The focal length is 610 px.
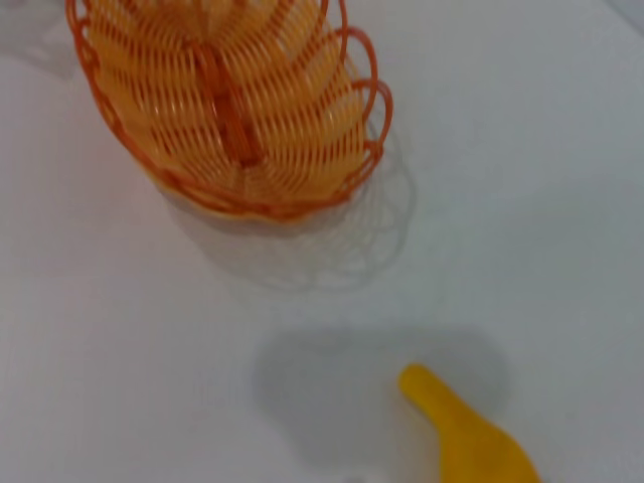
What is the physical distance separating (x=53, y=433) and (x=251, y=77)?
179 millimetres

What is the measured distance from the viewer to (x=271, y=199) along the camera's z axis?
26.9 centimetres

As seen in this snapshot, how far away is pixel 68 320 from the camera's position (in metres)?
0.233

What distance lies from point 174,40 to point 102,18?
0.034m

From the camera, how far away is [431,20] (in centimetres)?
35.4

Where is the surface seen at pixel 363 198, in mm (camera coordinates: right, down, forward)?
(17, -21, 285)

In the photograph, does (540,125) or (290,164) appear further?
(540,125)

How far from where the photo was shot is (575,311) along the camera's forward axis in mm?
276

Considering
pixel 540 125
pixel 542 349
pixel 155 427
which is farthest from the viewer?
pixel 540 125

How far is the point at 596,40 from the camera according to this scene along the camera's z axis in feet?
1.225

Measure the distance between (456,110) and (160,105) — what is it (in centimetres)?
15.1

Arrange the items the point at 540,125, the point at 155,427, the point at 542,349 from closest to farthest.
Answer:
the point at 155,427
the point at 542,349
the point at 540,125

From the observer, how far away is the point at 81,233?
9.89 inches

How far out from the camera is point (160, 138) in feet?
0.870

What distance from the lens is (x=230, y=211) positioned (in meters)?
0.236

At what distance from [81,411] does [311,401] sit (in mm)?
83

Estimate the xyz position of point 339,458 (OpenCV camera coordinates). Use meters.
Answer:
(0.004, 0.080, 0.227)

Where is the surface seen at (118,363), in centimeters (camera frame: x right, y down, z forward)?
(-7.8, 4.5, 22.9)

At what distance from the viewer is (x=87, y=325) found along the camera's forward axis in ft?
0.767

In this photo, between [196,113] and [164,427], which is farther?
[196,113]

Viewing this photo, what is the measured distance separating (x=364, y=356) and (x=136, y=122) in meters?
0.136

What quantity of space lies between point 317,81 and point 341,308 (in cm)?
11.3
